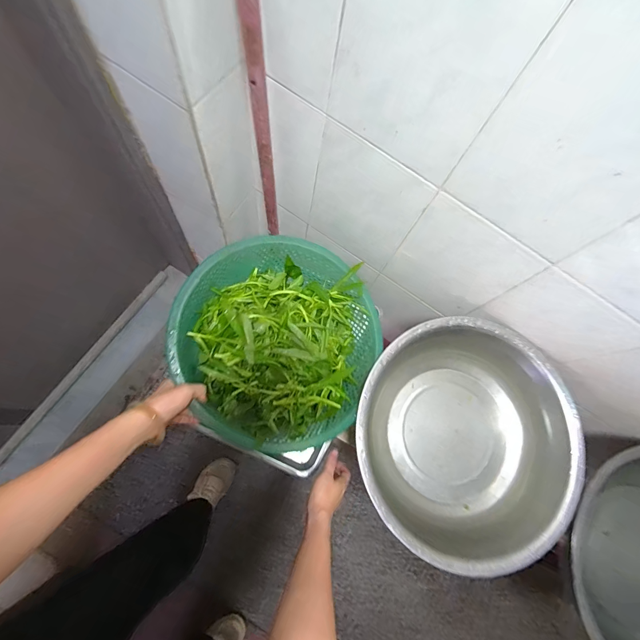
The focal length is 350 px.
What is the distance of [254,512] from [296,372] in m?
0.803

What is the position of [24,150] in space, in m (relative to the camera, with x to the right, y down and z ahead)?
(-0.499, -0.287, 0.620)

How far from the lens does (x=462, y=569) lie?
53.3 centimetres

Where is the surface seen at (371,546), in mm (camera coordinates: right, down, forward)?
(169, 736, 1104)

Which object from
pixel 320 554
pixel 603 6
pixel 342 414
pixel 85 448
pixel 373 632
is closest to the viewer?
pixel 603 6

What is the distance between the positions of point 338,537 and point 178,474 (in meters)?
0.543

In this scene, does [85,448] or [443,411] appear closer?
[85,448]

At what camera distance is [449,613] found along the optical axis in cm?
107.8

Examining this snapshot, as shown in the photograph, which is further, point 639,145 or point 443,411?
point 443,411

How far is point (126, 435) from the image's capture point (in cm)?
41.7

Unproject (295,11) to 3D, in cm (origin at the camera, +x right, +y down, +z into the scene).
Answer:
(-2.8, -36.6, 42.5)

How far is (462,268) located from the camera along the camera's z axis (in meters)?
0.631

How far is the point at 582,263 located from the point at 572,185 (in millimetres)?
125

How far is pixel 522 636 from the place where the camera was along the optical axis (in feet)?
3.591

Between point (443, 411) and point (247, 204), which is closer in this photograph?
point (443, 411)

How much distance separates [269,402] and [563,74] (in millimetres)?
531

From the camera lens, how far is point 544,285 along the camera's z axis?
53.9 cm

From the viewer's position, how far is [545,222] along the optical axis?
1.488 ft

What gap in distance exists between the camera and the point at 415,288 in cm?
76.4

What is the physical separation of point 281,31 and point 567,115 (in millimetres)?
354

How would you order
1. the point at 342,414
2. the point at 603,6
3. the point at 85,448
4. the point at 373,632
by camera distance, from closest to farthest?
1. the point at 603,6
2. the point at 85,448
3. the point at 342,414
4. the point at 373,632

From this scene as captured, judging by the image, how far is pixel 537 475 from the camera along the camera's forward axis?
0.640 m

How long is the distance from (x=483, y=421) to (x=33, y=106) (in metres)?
0.983
